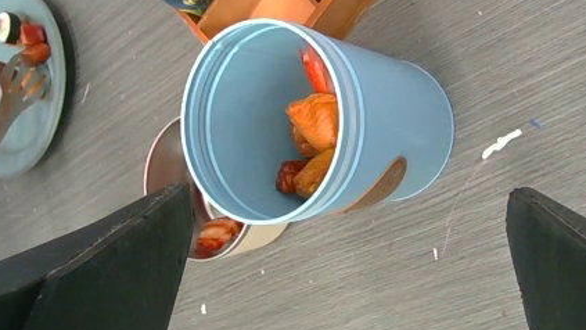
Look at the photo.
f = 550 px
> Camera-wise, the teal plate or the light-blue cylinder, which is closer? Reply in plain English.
Between the teal plate and the light-blue cylinder, the one closer to the camera is the light-blue cylinder.
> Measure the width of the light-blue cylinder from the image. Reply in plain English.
In reality, the light-blue cylinder is 0.089 m wide.
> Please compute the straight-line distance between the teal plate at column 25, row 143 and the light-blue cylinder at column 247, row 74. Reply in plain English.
The light-blue cylinder at column 247, row 74 lies at a distance from the teal plate at column 25, row 143 of about 0.434 m.
